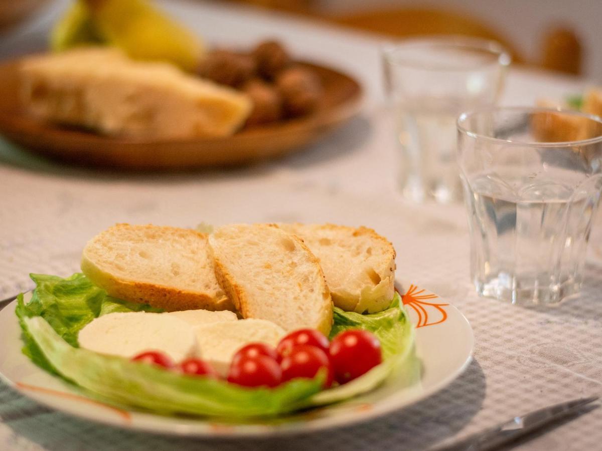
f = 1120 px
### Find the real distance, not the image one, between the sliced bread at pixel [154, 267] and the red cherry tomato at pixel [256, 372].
About 127 millimetres.

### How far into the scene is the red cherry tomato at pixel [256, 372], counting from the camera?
About 460 millimetres.

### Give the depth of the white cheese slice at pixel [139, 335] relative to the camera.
About 494 millimetres.

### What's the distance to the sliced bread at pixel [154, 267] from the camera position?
About 567 millimetres.

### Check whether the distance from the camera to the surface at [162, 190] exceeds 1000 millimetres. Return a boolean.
False

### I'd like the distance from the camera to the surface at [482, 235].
About 629 millimetres.

